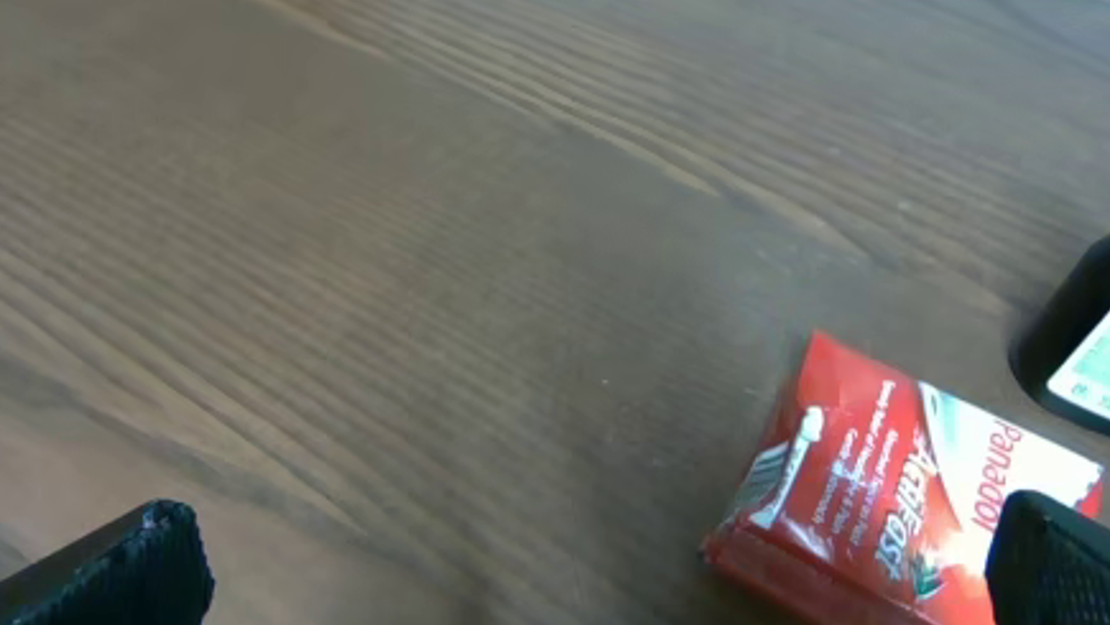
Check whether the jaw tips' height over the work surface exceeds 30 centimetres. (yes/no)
no
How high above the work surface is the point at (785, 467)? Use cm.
roughly 3.2 centimetres
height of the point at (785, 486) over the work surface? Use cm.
roughly 3.2 centimetres
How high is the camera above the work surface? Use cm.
roughly 22.4 centimetres
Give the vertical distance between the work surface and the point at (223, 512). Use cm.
roughly 0.0 centimetres
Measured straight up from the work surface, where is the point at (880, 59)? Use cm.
roughly 0.0 centimetres
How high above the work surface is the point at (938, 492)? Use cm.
roughly 3.4 centimetres
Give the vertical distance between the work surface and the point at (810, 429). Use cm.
roughly 3.3 centimetres
